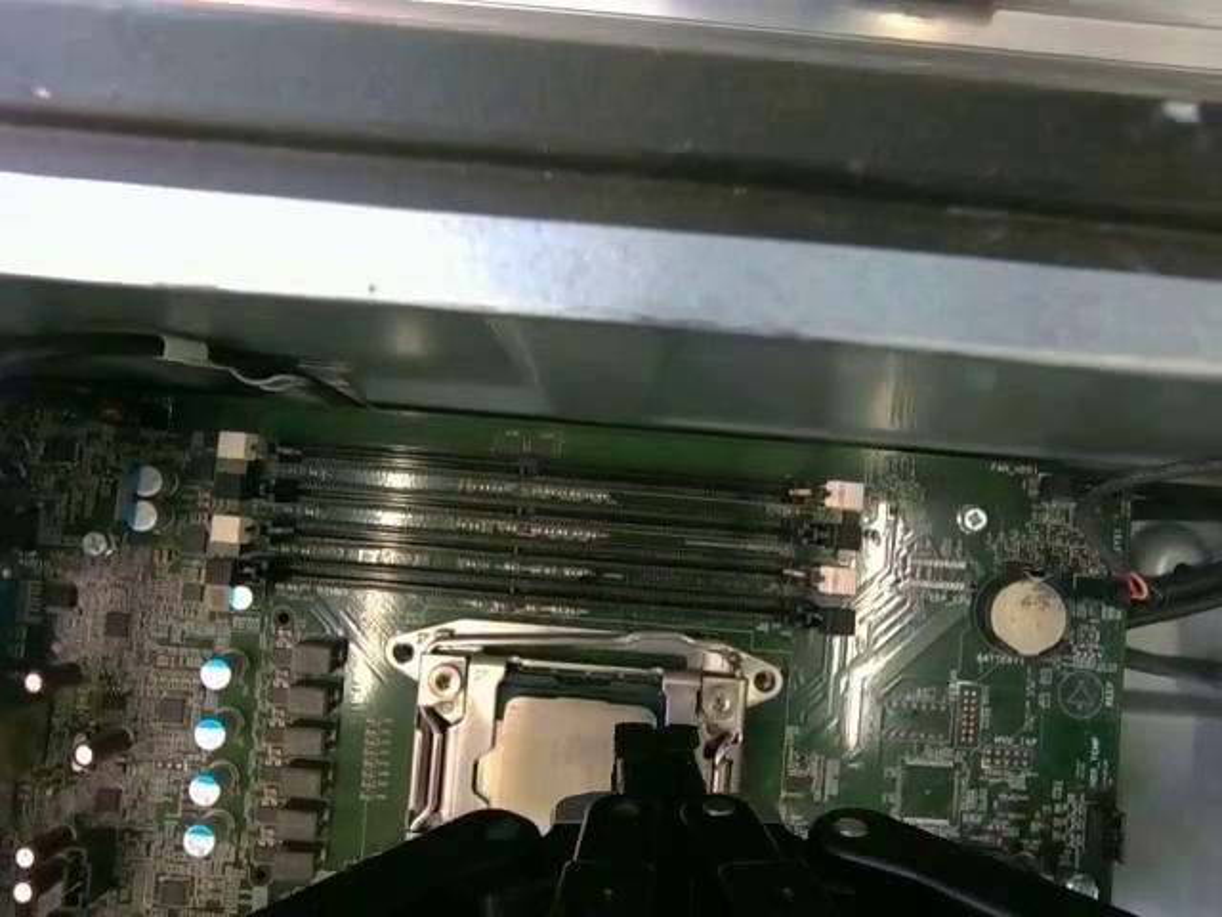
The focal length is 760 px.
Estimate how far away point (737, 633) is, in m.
0.197
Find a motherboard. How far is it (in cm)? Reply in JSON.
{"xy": [252, 587], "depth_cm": 19.2}
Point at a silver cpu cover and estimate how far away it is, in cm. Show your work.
Position in the image: (520, 702)
Endpoints: (417, 727), (743, 717)
Apparent size = sqrt((743 - 417)**2 + (727 - 717)**2) = 326 px
Actual size ~ 8.2 cm
Distance = focal length * actual size / apparent size = 760 * 8.2 / 326 = 19.1 cm
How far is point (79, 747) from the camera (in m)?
0.183
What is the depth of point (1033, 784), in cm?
19.7
